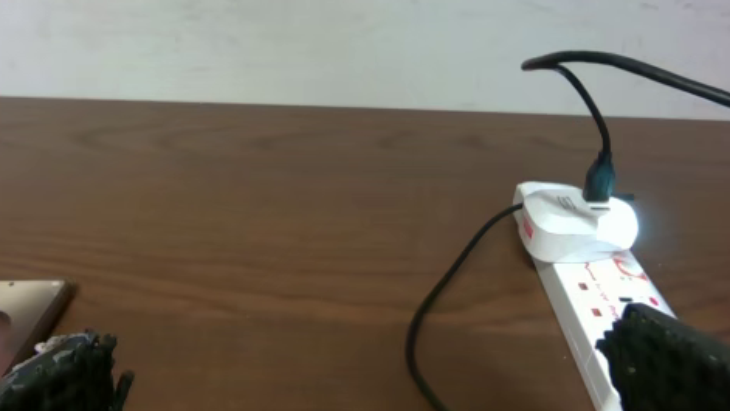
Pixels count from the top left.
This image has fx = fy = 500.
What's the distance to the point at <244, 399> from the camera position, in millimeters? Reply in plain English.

The point at <244, 399> sits 273 mm from the camera.

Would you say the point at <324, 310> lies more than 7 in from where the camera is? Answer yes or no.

yes

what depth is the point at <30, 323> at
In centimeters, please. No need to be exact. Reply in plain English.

The point at <30, 323> lies at roughly 30 cm from the camera.

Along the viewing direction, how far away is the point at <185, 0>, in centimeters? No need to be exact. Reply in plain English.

The z-distance from the camera to the point at <185, 0> is 53 cm.

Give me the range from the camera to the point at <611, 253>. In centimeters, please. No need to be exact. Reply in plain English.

From the viewpoint of this photo, the point at <611, 253> is 34 cm away.

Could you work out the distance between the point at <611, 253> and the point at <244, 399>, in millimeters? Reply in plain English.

As the crow flies, the point at <611, 253> to the point at <244, 399> is 251 mm.

